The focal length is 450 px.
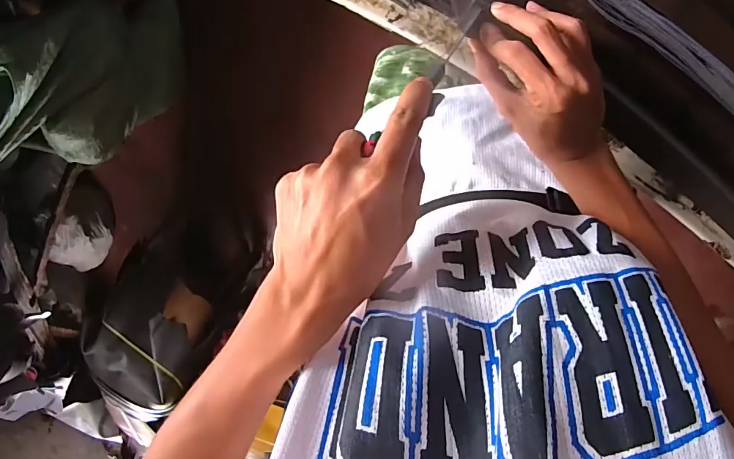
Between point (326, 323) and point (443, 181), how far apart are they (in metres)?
0.189

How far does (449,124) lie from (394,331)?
0.271 m

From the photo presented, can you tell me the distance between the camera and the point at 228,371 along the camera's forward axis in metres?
0.262

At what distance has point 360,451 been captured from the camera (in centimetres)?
18.0

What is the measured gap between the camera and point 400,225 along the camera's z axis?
25.9 centimetres

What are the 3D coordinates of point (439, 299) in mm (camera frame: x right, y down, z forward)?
(41, 40, 255)

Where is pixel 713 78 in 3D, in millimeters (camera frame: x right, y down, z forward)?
(287, -130, 281)

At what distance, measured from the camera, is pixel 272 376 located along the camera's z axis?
10.23 inches

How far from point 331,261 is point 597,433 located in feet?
0.522

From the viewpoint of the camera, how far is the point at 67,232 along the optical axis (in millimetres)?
1801

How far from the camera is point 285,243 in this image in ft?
0.858

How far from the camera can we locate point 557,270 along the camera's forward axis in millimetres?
235

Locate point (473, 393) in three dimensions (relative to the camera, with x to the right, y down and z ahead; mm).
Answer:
(51, 81, 209)

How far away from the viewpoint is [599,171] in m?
0.317

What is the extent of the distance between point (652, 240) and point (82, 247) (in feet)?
7.343

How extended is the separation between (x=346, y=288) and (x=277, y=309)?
44mm

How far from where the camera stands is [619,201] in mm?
309

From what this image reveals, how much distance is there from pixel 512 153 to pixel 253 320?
270 millimetres
